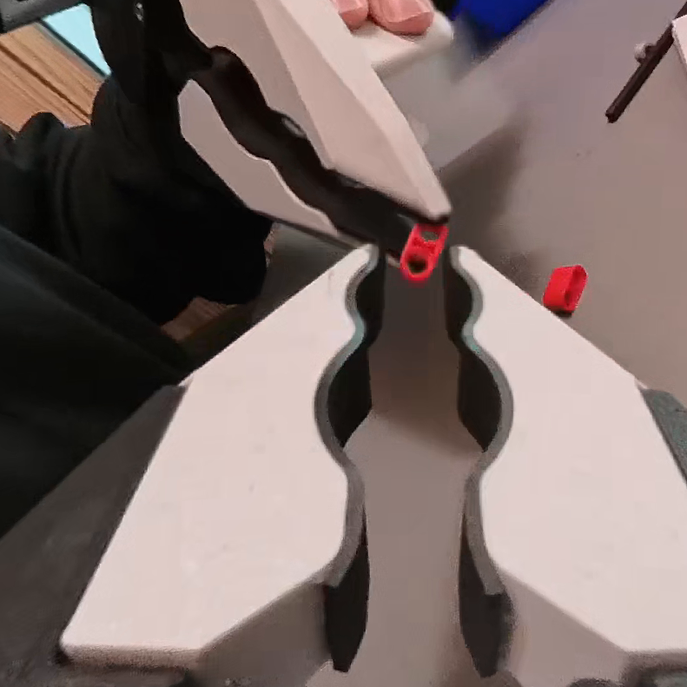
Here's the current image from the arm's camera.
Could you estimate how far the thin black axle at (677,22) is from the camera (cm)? 23.7 cm
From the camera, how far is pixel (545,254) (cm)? 23.2 cm
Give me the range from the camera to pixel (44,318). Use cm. 28.5 cm
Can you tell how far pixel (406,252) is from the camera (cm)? 15.0 cm
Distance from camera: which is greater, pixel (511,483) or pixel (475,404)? pixel (475,404)
